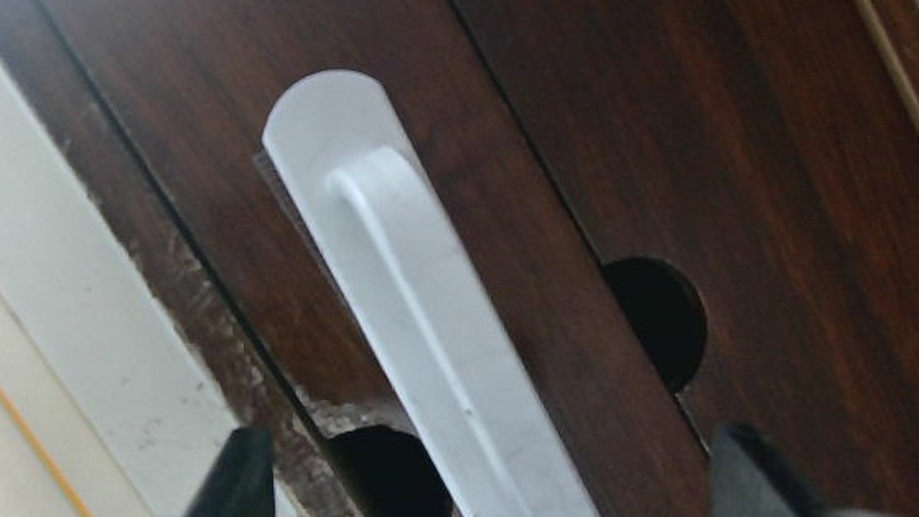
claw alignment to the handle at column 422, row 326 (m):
0.014 to the left and 0.024 up
